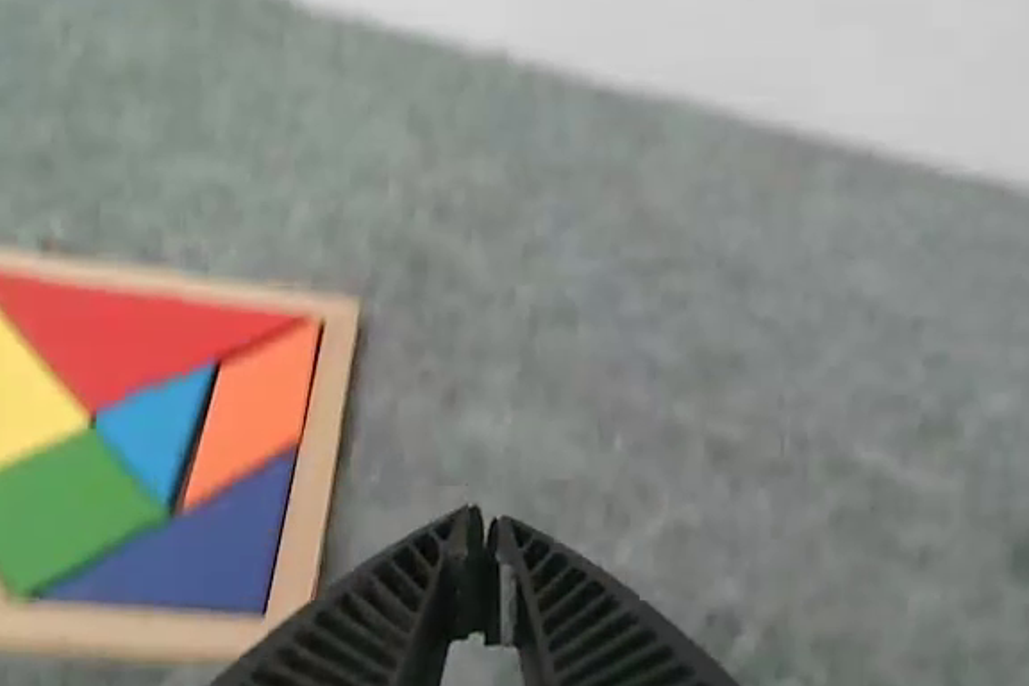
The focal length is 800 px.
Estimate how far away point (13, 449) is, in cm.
19.1
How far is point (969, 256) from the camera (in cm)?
35.8
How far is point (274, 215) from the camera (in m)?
0.273
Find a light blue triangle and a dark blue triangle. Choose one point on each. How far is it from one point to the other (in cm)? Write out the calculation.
Light blue triangle: at (150, 429), depth ~ 20.3 cm
Dark blue triangle: at (209, 560), depth ~ 18.5 cm
Gap across the image ~ 3.6 cm
Depth gap = 20.3 - 18.5 = 1.8 cm
Distance = sqrt(gap across the image**2 + depth gap**2) = sqrt(3.6**2 + 1.8**2) = 4.0 cm
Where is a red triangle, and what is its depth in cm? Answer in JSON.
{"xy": [109, 343], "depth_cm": 21.6}
